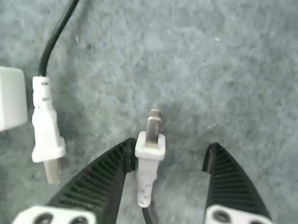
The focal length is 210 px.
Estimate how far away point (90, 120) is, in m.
0.121
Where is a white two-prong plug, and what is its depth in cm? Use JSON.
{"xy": [149, 149], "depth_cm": 10.2}
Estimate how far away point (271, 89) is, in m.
0.120
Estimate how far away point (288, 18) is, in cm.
11.7
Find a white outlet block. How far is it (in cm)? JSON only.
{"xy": [10, 103], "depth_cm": 10.0}
